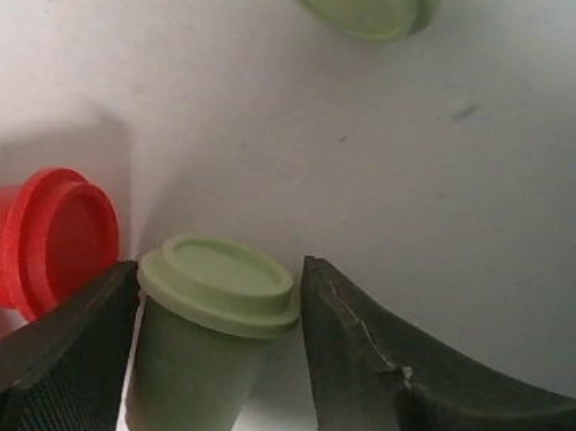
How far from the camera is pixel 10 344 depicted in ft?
0.293

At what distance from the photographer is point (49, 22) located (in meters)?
0.148

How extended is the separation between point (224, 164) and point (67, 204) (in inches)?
1.52

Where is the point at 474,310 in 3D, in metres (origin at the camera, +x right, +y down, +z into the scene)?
(0.042, 0.022, 0.147)

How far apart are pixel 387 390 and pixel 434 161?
77 millimetres

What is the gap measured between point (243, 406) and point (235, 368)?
2.5 cm

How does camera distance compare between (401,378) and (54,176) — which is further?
(54,176)

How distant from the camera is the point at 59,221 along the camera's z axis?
126 mm

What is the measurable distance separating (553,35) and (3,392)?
134mm

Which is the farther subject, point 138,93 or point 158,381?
point 138,93

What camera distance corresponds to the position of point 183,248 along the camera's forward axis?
132 millimetres

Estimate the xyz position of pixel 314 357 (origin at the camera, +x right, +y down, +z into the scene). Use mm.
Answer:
(5, 30, 133)

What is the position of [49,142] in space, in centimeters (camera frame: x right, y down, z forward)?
(-6.0, -1.8, 14.9)

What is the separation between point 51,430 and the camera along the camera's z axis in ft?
0.249

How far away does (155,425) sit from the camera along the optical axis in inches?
5.14

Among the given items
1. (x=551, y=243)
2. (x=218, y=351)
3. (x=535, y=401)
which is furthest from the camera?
(x=551, y=243)

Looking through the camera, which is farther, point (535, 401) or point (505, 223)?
point (505, 223)

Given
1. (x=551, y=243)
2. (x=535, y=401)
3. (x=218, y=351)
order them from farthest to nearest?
(x=551, y=243) > (x=218, y=351) > (x=535, y=401)

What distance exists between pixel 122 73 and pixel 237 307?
6.6 cm

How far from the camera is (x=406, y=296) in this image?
147 millimetres

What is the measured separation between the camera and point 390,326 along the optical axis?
4.05 inches

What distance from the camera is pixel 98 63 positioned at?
0.148 meters
